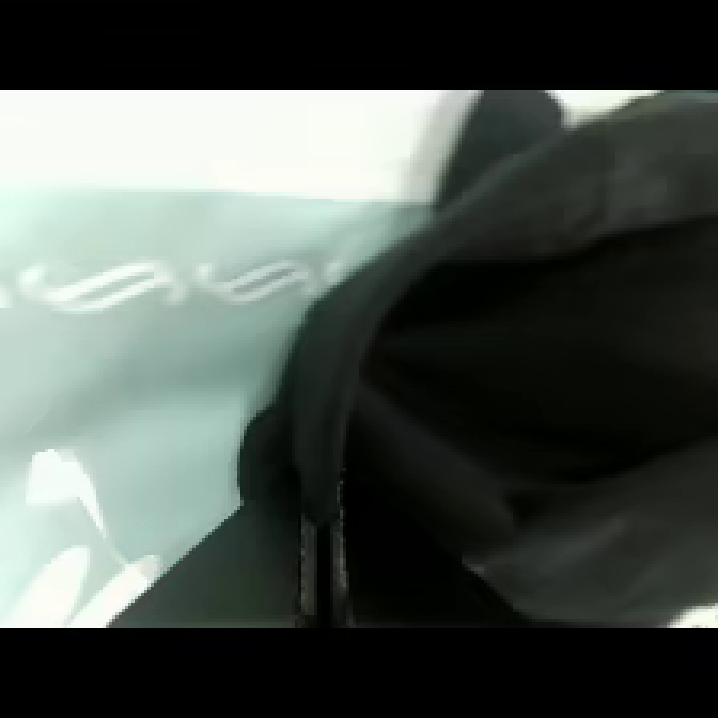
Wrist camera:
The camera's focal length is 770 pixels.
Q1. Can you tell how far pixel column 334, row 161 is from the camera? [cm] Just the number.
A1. 16.6

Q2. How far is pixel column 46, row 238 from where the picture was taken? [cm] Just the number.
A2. 13.1

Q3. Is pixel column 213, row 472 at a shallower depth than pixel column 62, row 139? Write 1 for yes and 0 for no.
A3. 0

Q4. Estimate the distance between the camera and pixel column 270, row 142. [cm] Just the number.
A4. 15.2

